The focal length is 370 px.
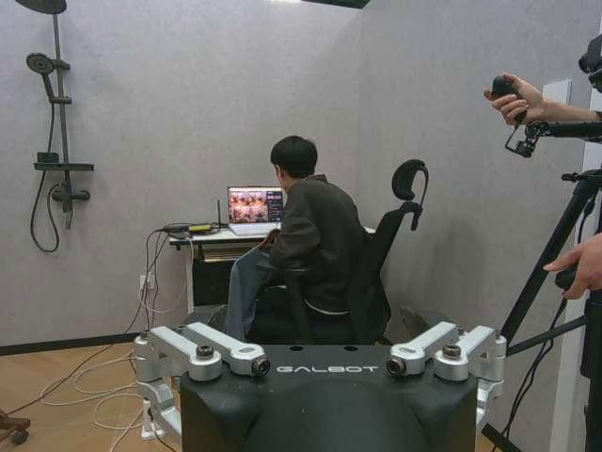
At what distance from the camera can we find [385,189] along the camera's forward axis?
2.236m

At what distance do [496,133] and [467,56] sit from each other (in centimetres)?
38.5

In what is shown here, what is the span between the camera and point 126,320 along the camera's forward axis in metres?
2.337

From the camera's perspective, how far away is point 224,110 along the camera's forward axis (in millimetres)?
2315

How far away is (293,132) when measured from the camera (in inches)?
95.91

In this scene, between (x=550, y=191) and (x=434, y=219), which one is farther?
(x=434, y=219)

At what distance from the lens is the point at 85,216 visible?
218.4 centimetres

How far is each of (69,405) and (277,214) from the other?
1.443 meters

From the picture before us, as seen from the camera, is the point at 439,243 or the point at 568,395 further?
the point at 439,243

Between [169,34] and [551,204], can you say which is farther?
[169,34]

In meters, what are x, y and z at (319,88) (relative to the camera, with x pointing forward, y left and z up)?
(2.458, -0.149, 0.937)

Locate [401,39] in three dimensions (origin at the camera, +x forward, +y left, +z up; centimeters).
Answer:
(201.1, -57.3, 104.0)

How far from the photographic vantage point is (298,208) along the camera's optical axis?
1.420m

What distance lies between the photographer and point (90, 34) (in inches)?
81.10

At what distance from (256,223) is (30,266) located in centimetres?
134.5

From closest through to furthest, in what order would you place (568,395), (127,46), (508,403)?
(568,395) < (508,403) < (127,46)

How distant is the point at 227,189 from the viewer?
7.849 feet

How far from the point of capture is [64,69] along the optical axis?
2031mm

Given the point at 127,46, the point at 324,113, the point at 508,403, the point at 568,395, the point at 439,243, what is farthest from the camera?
the point at 324,113

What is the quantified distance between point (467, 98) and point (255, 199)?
4.144ft

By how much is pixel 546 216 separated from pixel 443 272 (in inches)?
23.41

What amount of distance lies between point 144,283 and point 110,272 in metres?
0.212

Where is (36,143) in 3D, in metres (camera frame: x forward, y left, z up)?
(2.062, 1.476, 0.478)
